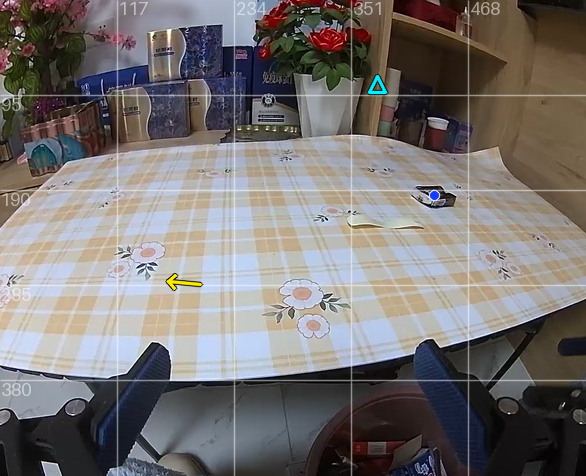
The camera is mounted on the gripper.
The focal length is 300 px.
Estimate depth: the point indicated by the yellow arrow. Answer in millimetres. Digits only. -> 273
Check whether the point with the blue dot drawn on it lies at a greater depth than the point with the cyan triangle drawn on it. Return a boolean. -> false
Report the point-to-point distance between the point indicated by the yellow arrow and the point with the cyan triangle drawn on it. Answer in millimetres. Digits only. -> 648
